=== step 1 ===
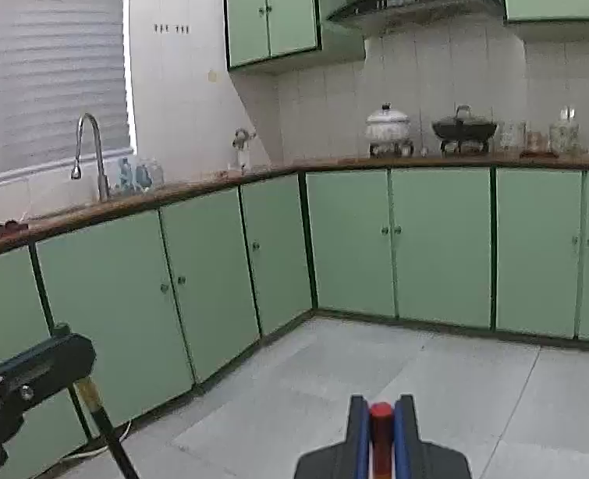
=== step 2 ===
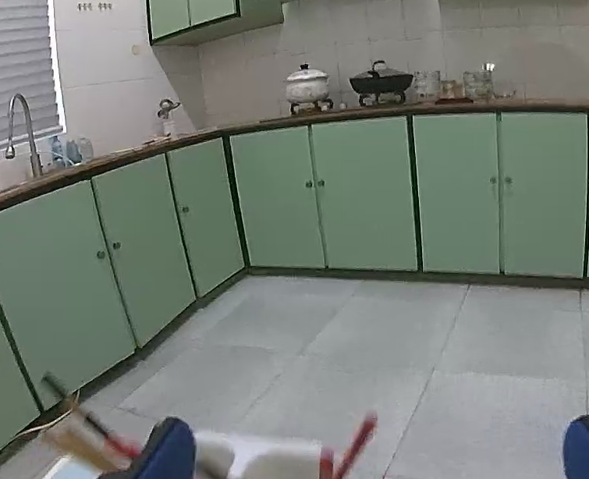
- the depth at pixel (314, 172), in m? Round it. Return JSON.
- {"answer_m": 2.2}
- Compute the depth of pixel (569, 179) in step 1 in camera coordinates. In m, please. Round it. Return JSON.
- {"answer_m": 1.6}
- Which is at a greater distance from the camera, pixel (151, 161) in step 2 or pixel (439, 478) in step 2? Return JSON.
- {"answer": "pixel (151, 161) in step 2"}
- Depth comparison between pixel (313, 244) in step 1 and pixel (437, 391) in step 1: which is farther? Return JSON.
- {"answer": "pixel (313, 244) in step 1"}
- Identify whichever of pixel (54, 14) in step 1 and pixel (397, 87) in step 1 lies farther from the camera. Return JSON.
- {"answer": "pixel (397, 87) in step 1"}
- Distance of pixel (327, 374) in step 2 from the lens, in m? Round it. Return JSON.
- {"answer_m": 1.5}
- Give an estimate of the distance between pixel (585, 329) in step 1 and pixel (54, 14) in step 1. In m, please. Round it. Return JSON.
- {"answer_m": 2.7}
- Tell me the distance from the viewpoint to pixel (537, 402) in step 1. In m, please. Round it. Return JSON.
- {"answer_m": 1.4}
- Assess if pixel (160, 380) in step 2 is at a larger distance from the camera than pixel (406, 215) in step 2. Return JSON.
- {"answer": false}
